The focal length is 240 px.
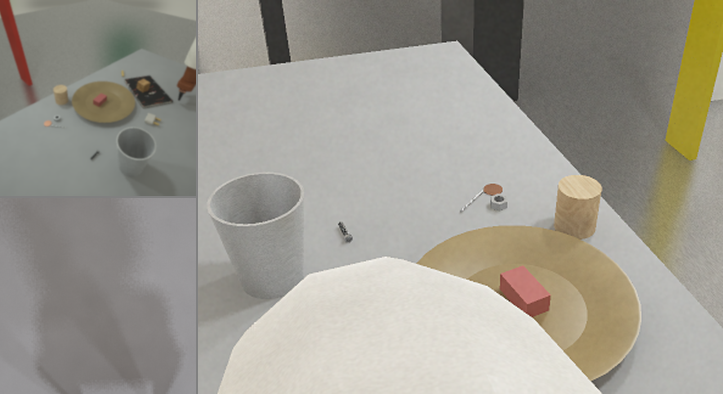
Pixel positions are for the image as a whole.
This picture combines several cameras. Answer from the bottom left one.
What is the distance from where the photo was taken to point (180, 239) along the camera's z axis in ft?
0.506

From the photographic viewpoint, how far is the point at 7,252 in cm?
15.5

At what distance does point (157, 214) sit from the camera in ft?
0.505

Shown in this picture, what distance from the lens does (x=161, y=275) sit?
0.508 ft

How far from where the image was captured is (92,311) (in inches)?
6.12

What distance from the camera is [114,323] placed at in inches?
6.12

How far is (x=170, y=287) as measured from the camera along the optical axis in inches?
6.10

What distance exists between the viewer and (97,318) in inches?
6.12
